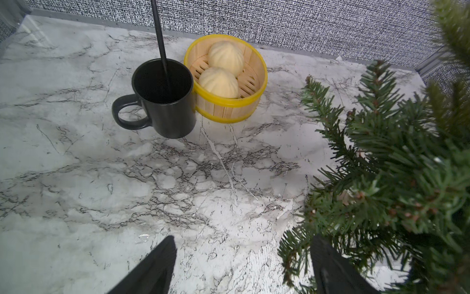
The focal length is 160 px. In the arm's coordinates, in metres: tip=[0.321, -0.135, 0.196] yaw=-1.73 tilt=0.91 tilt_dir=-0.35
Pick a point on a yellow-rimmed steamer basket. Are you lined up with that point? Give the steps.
Yellow-rimmed steamer basket: at (224, 110)
Spot straight below the gripper: (212, 234)
Gap right in the image ~ 0.005 m
Gap up in the image ~ 0.192 m
Image right, in the arm's axes = (cos(yaw), sin(yaw)) = (cos(-1.73), sin(-1.73)) = (-0.159, -0.987)
Image up, in the arm's axes = (-sin(yaw), cos(yaw)) = (0.987, -0.159)
Move = gap right * image right + gap up * image up = 0.005 * (-0.159, -0.987) + 0.192 * (0.987, -0.159) = (0.189, -0.035) m
Goal = tip + move = (0.321, -0.135) + (0.189, -0.035) = (0.510, -0.170) m
Length of the move = sqrt(0.189**2 + (-0.035)**2) = 0.192 m
Lined up (within 0.02 m)? 0.192 >= 0.02, so no
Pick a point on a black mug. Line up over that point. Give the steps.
Black mug: at (169, 105)
Spot straight below the gripper: (212, 234)
Gap right in the image ~ -0.076 m
Gap up in the image ~ 0.148 m
Image right, in the arm's axes = (cos(yaw), sin(yaw)) = (cos(-1.73), sin(-1.73)) = (-0.159, -0.987)
Image up, in the arm's axes = (-sin(yaw), cos(yaw)) = (0.987, -0.159)
Move = gap right * image right + gap up * image up = -0.076 * (-0.159, -0.987) + 0.148 * (0.987, -0.159) = (0.158, 0.051) m
Goal = tip + move = (0.321, -0.135) + (0.158, 0.051) = (0.479, -0.084) m
Length of the move = sqrt(0.158**2 + 0.051**2) = 0.166 m
Lined up already (within 0.02 m)? 0.166 >= 0.02, so no
